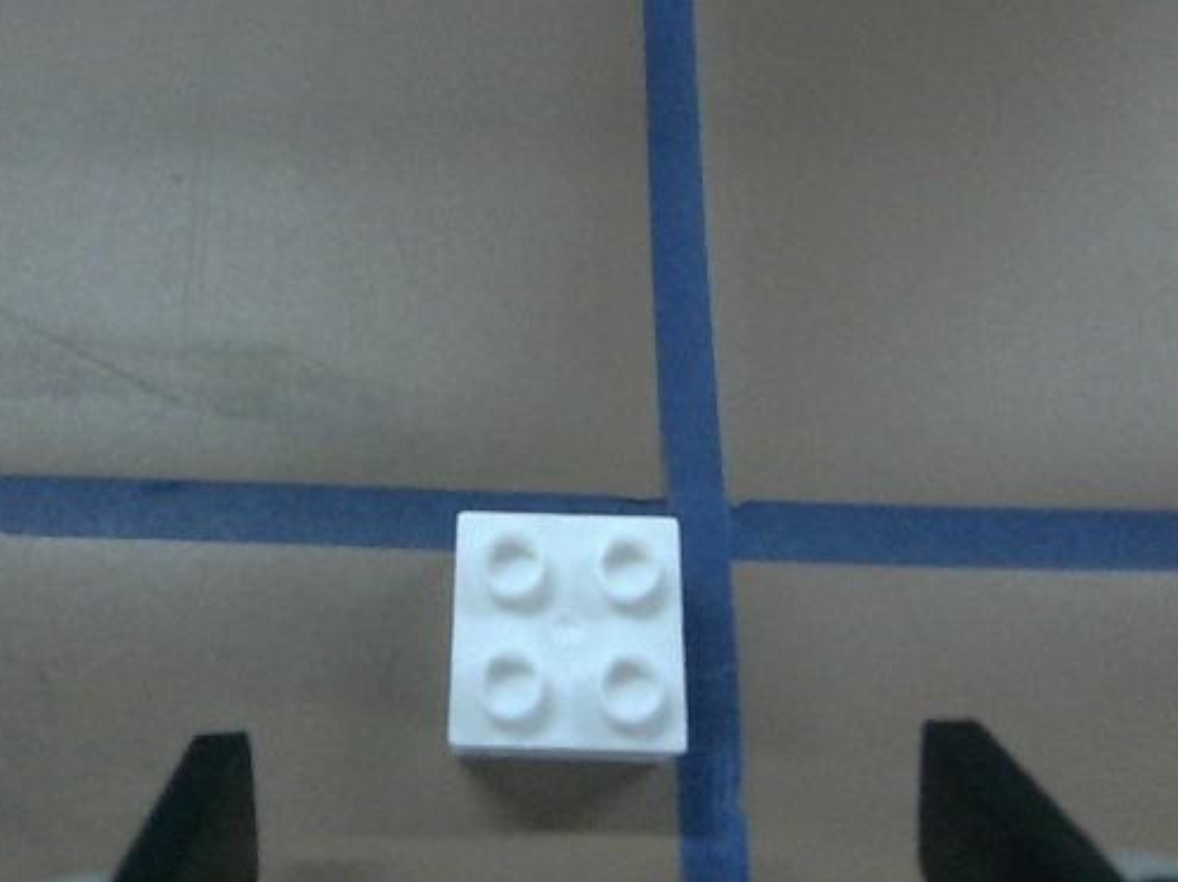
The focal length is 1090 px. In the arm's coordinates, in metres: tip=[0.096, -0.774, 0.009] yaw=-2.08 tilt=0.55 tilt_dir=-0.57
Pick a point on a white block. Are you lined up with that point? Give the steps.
White block: pixel (566, 601)
Where the gripper would land: (582, 762)
Offset right in the picture ≈ -0.004 m
Offset up in the picture ≈ 0.019 m
Picture right, in the arm's axes = (cos(yaw), sin(yaw)) = (cos(-2.08), sin(-2.08)) = (-0.487, -0.873)
Picture up, in the arm's axes = (-sin(yaw), cos(yaw)) = (0.873, -0.487)
Move = offset right * picture right + offset up * picture up = -0.004 * (-0.487, -0.873) + 0.019 * (0.873, -0.487) = (0.019, -0.006) m
New position = tip + move = (0.096, -0.774) + (0.019, -0.006) = (0.115, -0.780) m
Distance to move = sqrt(0.019^2 + (-0.006)^2) = 0.01992 m
Lined up (within 0.02 m)? 0.01992 < 0.02, so yes
